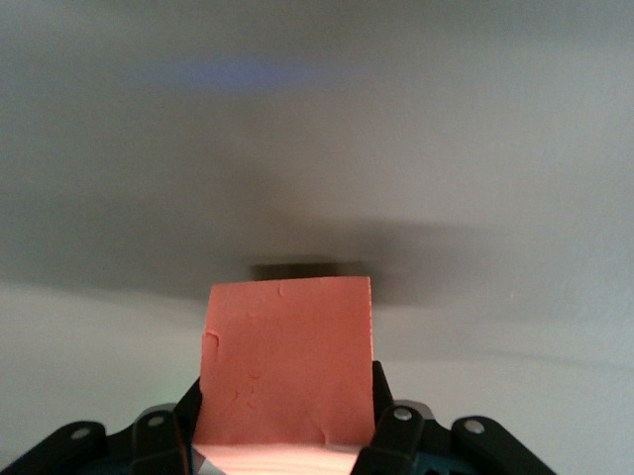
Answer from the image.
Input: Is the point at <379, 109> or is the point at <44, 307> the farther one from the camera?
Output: point at <44, 307>
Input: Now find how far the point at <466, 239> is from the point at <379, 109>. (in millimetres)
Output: 61
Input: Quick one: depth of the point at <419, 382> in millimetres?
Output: 223
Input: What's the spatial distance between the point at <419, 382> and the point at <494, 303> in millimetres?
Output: 83
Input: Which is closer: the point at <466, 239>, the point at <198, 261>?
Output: point at <466, 239>
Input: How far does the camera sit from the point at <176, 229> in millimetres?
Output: 149
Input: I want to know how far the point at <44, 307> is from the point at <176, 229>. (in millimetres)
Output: 111
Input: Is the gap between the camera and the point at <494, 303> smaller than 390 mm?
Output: yes
